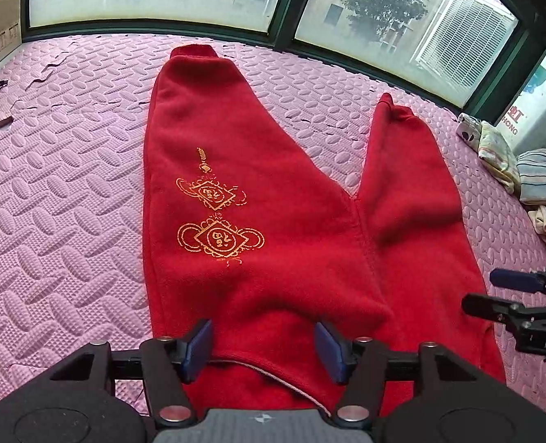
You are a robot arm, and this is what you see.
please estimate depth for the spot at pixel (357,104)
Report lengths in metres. Somewhere near 0.471 metres.
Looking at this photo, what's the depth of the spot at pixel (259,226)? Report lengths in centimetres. That's 22.6 centimetres.
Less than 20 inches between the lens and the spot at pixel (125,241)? yep
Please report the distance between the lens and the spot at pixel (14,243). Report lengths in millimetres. The depth is 161 millimetres.
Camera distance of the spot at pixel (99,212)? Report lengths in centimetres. I'd say 20.2 centimetres.
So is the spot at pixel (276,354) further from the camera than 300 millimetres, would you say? nope
